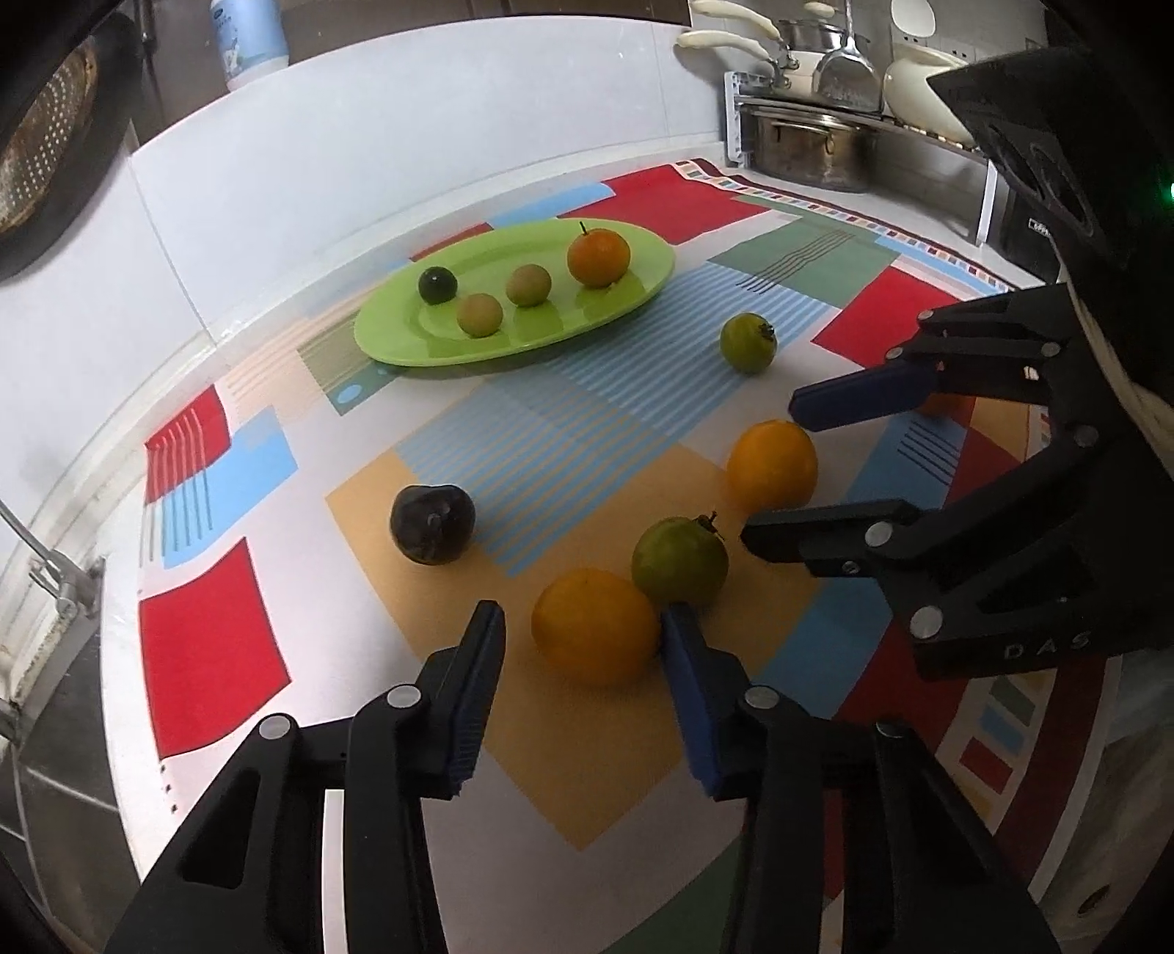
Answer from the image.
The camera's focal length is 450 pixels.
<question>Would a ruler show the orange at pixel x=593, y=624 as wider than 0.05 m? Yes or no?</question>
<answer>no</answer>
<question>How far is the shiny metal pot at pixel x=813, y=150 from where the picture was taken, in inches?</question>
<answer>about 16.1 in</answer>
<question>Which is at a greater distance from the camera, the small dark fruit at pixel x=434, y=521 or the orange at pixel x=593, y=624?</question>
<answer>the small dark fruit</answer>
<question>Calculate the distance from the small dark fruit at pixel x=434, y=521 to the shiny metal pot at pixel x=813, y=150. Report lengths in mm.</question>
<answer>about 649 mm</answer>
